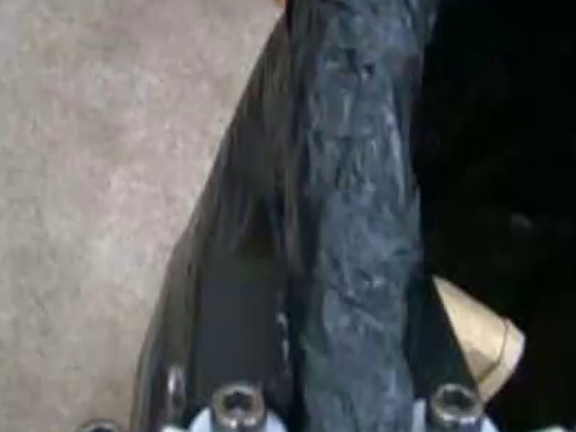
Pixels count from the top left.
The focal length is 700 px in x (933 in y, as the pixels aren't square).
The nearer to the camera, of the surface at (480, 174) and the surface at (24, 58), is the surface at (480, 174).
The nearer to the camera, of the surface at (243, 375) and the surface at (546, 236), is the surface at (243, 375).
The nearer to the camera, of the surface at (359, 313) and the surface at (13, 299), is the surface at (359, 313).
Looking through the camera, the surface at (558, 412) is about 25.2 centimeters away.
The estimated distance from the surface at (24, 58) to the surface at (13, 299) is 19.6 centimeters.
